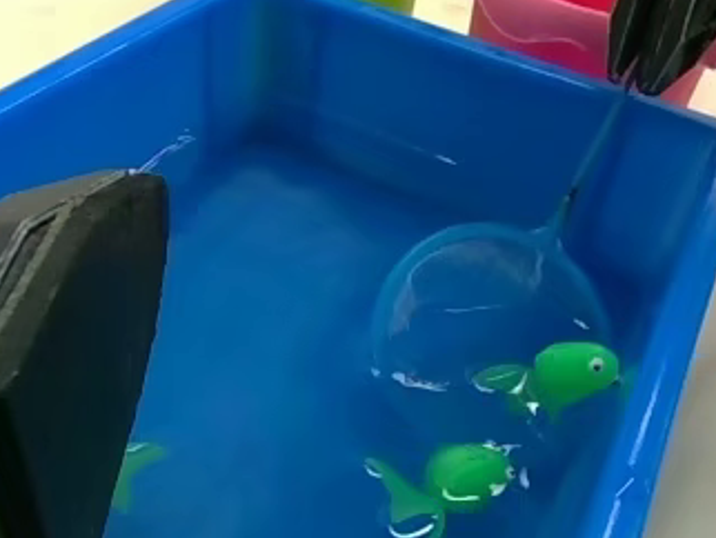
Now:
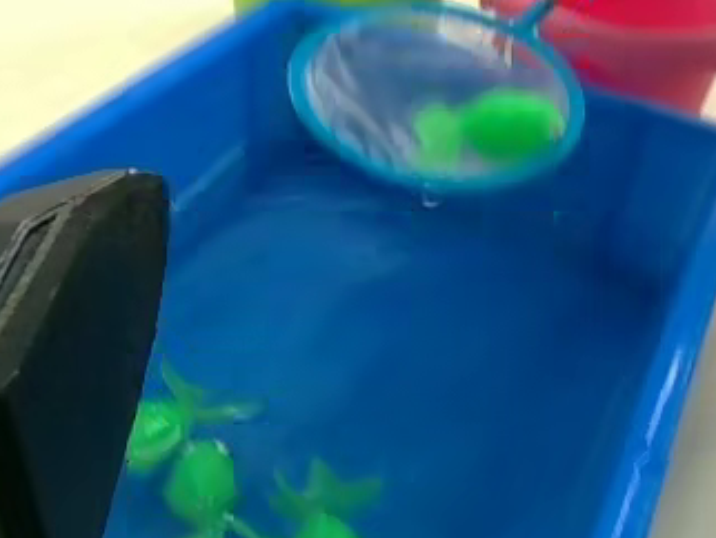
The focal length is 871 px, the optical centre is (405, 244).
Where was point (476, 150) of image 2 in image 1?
moved
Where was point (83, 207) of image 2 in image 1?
on the gripper
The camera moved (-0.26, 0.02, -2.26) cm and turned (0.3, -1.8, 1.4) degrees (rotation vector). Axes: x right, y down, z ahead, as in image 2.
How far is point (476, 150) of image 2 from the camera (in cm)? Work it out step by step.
In image 1: it moved, so can't triangulate
Estimated depth ≈ 23.4 cm
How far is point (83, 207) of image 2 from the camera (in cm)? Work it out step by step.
In image 1: it moves with the camera, so can't triangulate
Estimated depth ≈ 7.4 cm
